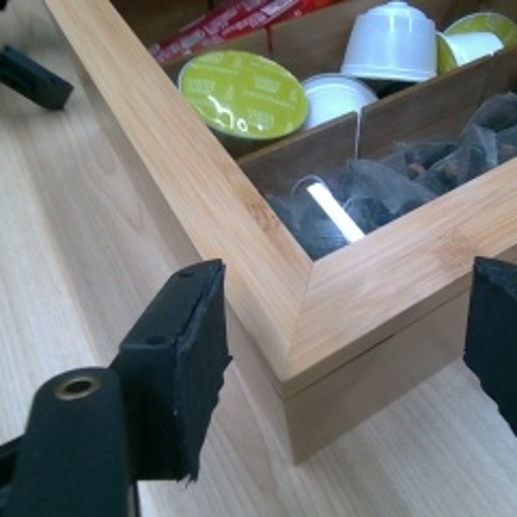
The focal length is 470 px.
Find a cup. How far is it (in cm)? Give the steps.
Location: (393, 50)
Edges: (349, 37), (435, 43)
Size in the image = sqrt((435 - 349)^2 + (43 - 37)^2) = 86 px
True size ≈ 4.0 cm
Depth = focal length * true size / size in the image = 470 * 4.0 / 86 = 21.9 cm
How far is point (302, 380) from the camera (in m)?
0.114
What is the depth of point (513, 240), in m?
0.117
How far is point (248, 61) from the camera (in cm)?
20.2
